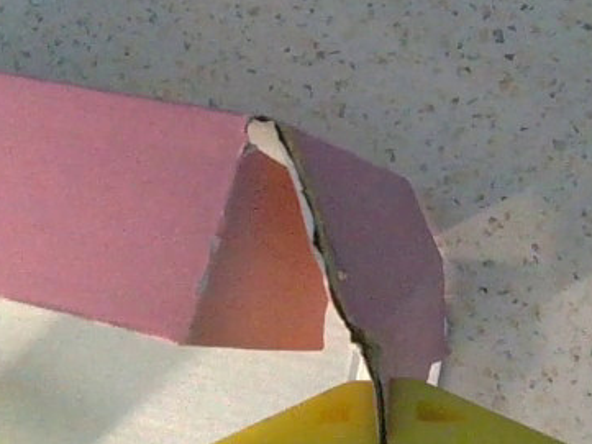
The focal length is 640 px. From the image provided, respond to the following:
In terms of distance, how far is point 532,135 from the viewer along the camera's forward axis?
0.634 ft

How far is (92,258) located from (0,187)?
18 mm

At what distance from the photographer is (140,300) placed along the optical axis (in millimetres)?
85

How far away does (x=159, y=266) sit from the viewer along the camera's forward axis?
0.282 feet

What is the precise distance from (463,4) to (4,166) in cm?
15.6

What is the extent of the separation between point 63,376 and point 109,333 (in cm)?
2.2

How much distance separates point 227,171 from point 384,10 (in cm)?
14.3

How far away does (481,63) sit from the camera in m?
0.198

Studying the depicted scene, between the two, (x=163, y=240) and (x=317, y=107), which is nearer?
(x=163, y=240)

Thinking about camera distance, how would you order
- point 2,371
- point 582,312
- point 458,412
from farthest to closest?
point 2,371
point 582,312
point 458,412

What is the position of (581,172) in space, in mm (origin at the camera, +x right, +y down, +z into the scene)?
(88, -15, 189)

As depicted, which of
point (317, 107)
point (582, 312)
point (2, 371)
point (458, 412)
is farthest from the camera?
point (2, 371)

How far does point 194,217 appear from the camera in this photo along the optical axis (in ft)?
0.282

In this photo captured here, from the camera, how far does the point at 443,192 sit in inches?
7.86

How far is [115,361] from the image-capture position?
0.221 metres

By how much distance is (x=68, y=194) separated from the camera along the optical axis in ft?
0.299

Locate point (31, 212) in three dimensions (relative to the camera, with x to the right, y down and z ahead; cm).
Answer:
(-3.6, -0.2, 9.2)

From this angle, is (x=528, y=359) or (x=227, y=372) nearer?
(x=528, y=359)

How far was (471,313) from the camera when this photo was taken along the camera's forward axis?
19.6cm

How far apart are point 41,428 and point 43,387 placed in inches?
0.52

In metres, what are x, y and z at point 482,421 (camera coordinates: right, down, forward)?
(0.022, 0.024, 0.076)

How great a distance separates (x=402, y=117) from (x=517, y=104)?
0.121 feet

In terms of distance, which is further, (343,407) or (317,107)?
(317,107)
